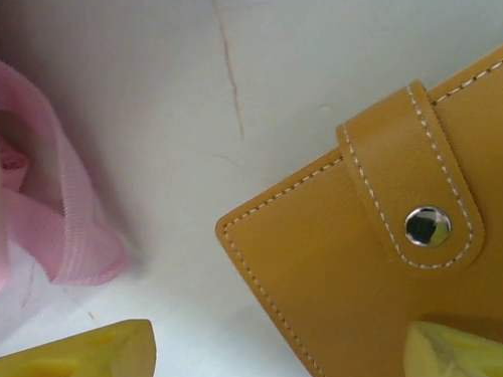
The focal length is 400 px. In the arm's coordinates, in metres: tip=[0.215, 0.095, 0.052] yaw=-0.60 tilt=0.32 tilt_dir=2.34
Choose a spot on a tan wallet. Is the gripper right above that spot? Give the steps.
Tan wallet: at (318, 269)
Going straight down, the gripper lands at: (299, 298)
Gap right in the image ≈ 0.005 m
Gap up in the image ≈ 0.011 m
Image right, in the arm's axes = (cos(yaw), sin(yaw)) = (cos(-0.60), sin(-0.60)) = (0.825, -0.565)
Image up, in the arm's axes = (-sin(yaw), cos(yaw)) = (0.565, 0.825)
Move = gap right × image right + gap up × image up = 0.005 × (0.825, -0.565) + 0.011 × (0.565, 0.825) = (0.010, 0.006) m
New position = tip + move = (0.215, 0.095) + (0.010, 0.006) = (0.225, 0.101) m
Distance to move = √(0.010² + 0.006²) = 0.012 m
Lined up (within 0.02 m)? 0.012 < 0.02, so yes
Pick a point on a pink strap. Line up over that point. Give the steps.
Pink strap: at (55, 229)
Going straight down, the gripper lands at: (299, 298)
Gap right in the image ≈ -0.100 m
Gap up in the image ≈ -0.001 m
Image right, in the arm's axes = (cos(yaw), sin(yaw)) = (cos(-0.60), sin(-0.60)) = (0.825, -0.565)
Image up, in the arm's axes = (-sin(yaw), cos(yaw)) = (0.565, 0.825)
Move = gap right × image right + gap up × image up = -0.100 × (0.825, -0.565) + (-0.001) × (0.565, 0.825) = (-0.083, 0.056) m
New position = tip + move = (0.215, 0.095) + (-0.083, 0.056) = (0.132, 0.151) m
Distance to move = √((-0.083)² + 0.056²) = 0.100 m
Lined up before the move (within 0.02 m)? 0.100 ≥ 0.02, so no
